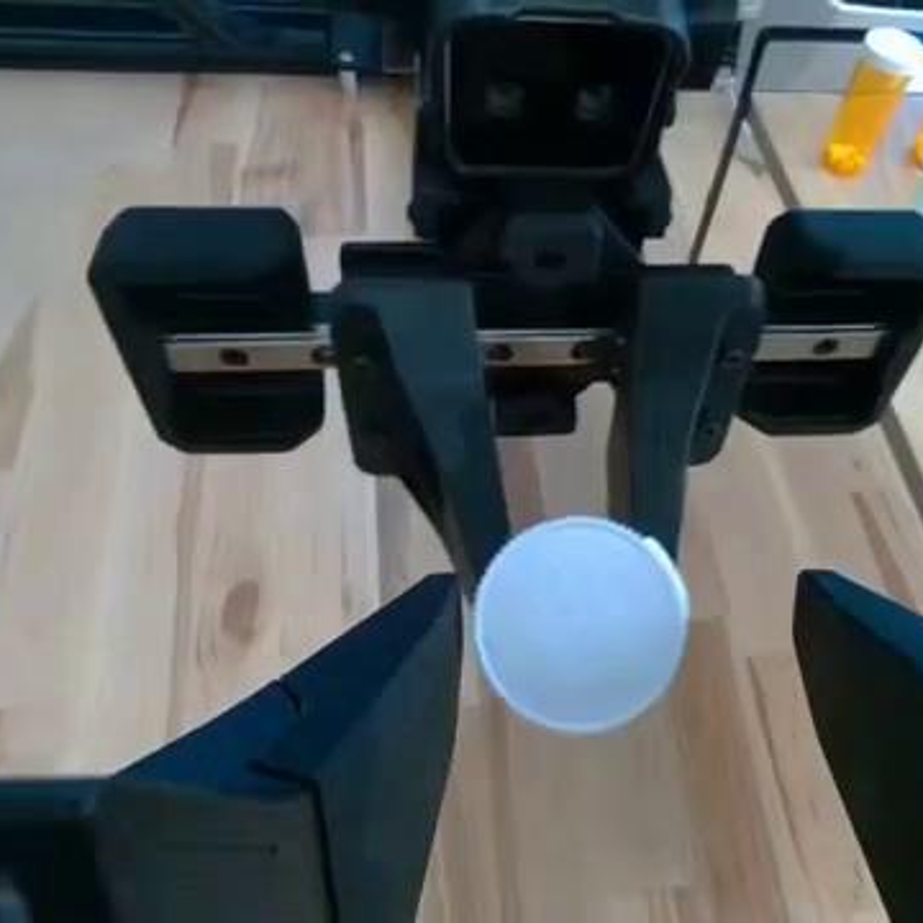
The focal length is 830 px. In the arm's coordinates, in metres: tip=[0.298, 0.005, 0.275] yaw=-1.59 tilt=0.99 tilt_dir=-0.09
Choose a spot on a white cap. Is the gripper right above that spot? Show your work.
White cap: at (583, 598)
Where the gripper would land: (642, 603)
Error right in the picture ≈ -0.009 m
Error up in the picture ≈ -0.004 m
Picture right, in the arm's axes = (cos(yaw), sin(yaw)) = (cos(-1.59), sin(-1.59)) = (-0.019, -1.000)
Picture up, in the arm's axes = (-sin(yaw), cos(yaw)) = (1.000, -0.019)
Move = error right · picture right + error up · picture up = -0.009 · (-0.019, -1.000) + (-0.004) · (1.000, -0.019) = (-0.004, 0.009) m
Goal = tip + move = (0.298, 0.005) + (-0.004, 0.009) = (0.294, 0.014) m
Distance to move = √((-0.004)² + 0.009²) = 0.010 m
Lined up (within 0.02 m)? 0.010 < 0.02, so yes
